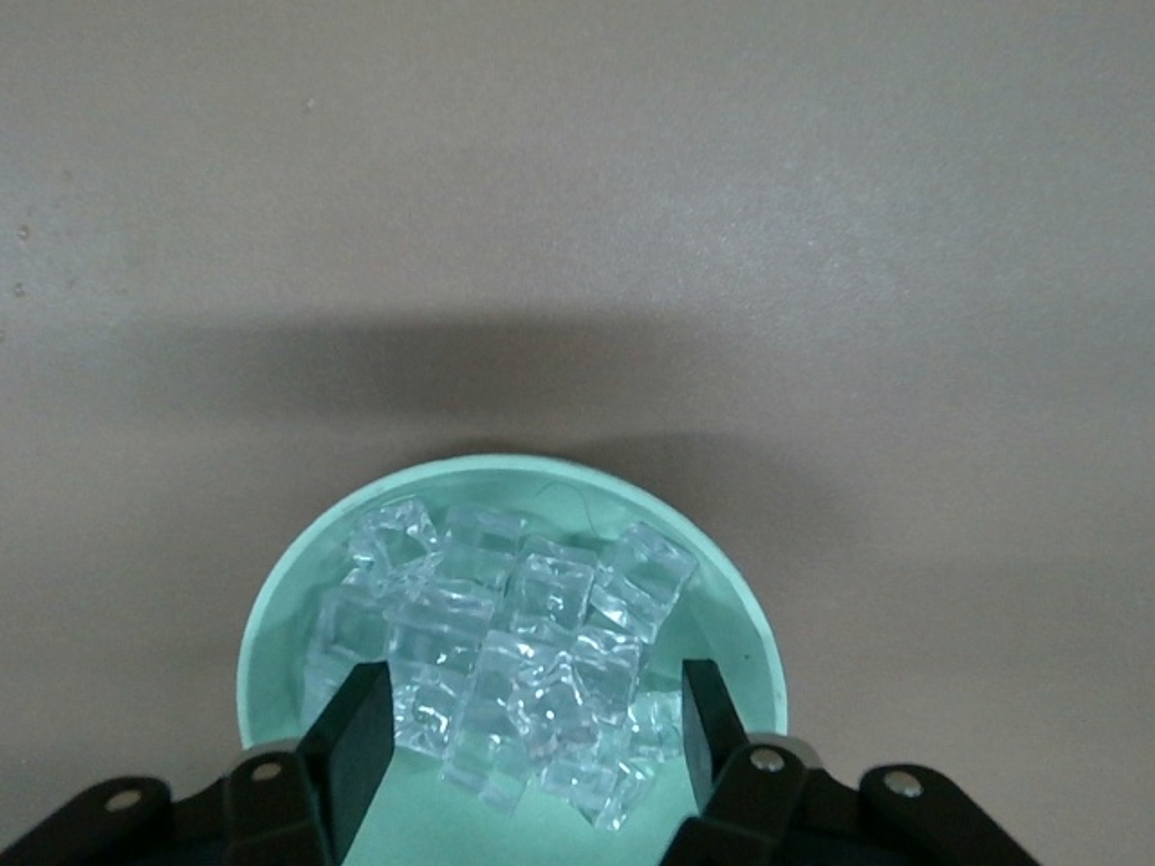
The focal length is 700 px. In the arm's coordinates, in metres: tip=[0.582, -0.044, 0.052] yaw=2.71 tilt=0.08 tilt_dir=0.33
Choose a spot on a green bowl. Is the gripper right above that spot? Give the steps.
Green bowl: at (423, 821)
Going straight down, the gripper lands at: (548, 628)
Error right in the image ≈ -0.037 m
Error up in the image ≈ -0.057 m
Image right, in the arm's axes = (cos(yaw), sin(yaw)) = (cos(2.71), sin(2.71)) = (-0.908, 0.418)
Image up, in the arm's axes = (-sin(yaw), cos(yaw)) = (-0.418, -0.908)
Move = error right * image right + error up * image up = -0.037 * (-0.908, 0.418) + (-0.057) * (-0.418, -0.908) = (0.057, 0.036) m
Target = tip + move = (0.582, -0.044) + (0.057, 0.036) = (0.639, -0.008) m
Distance to move = sqrt(0.057^2 + 0.036^2) = 0.067 m
Lined up (within 0.02 m)? 0.067 >= 0.02, so no
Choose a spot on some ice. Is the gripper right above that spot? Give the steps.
Ice: at (636, 594)
Going straight down, the gripper lands at: (548, 628)
Error right in the image ≈ 0.025 m
Error up in the image ≈ 0.009 m
Image right, in the arm's axes = (cos(yaw), sin(yaw)) = (cos(2.71), sin(2.71)) = (-0.908, 0.418)
Image up, in the arm's axes = (-sin(yaw), cos(yaw)) = (-0.418, -0.908)
Move = error right * image right + error up * image up = 0.025 * (-0.908, 0.418) + 0.009 * (-0.418, -0.908) = (-0.026, 0.002) m
Target = tip + move = (0.582, -0.044) + (-0.026, 0.002) = (0.556, -0.042) m
Distance to move = sqrt((-0.026)^2 + 0.002^2) = 0.026 m
Lined up (within 0.02 m)? 0.026 >= 0.02, so no
